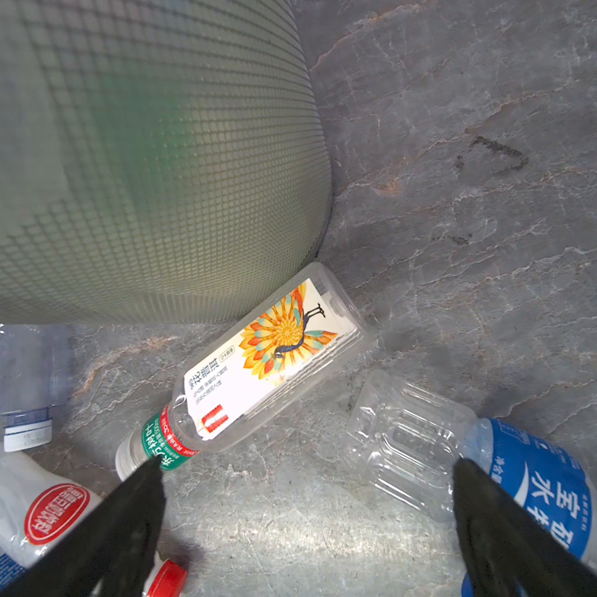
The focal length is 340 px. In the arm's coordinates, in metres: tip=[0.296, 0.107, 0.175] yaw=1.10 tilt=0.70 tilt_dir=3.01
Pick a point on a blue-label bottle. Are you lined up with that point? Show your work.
Blue-label bottle: at (522, 475)
Where the gripper would land if lowered vertically: (354, 415)
Error right in the picture ≈ 0.084 m
Error up in the picture ≈ -0.024 m
Picture right, in the arm's axes = (cos(yaw), sin(yaw)) = (cos(1.10), sin(1.10)) = (0.454, 0.891)
Picture up, in the arm's axes = (-sin(yaw), cos(yaw)) = (-0.891, 0.454)
Move = error right × picture right + error up × picture up = 0.084 × (0.454, 0.891) + (-0.024) × (-0.891, 0.454) = (0.060, 0.064) m
New position = tip + move = (0.296, 0.107) + (0.060, 0.064) = (0.356, 0.171) m
Distance to move = √(0.060² + 0.064²) = 0.088 m
Lined up (within 0.02 m)? 0.088 ≥ 0.02, so no
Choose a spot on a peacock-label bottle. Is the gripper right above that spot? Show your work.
Peacock-label bottle: at (268, 360)
Where the gripper would land if lowered vertically: (354, 415)
Error right in the picture ≈ -0.051 m
Error up in the picture ≈ 0.029 m
Picture right, in the arm's axes = (cos(yaw), sin(yaw)) = (cos(1.10), sin(1.10)) = (0.454, 0.891)
Picture up, in the arm's axes = (-sin(yaw), cos(yaw)) = (-0.891, 0.454)
Move = error right × picture right + error up × picture up = -0.051 × (0.454, 0.891) + 0.029 × (-0.891, 0.454) = (-0.049, -0.032) m
New position = tip + move = (0.296, 0.107) + (-0.049, -0.032) = (0.247, 0.075) m
Distance to move = √((-0.049)² + (-0.032)²) = 0.059 m
Lined up (within 0.02 m)? 0.059 ≥ 0.02, so no
